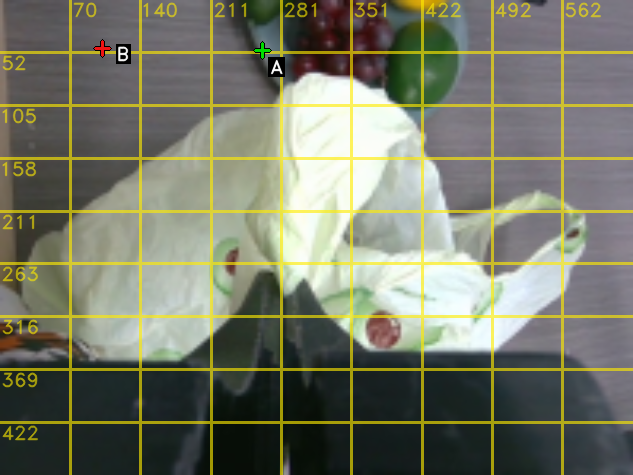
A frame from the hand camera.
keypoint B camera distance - 35 centimetres
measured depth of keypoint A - 38 centimetres
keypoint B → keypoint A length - 13 centimetres
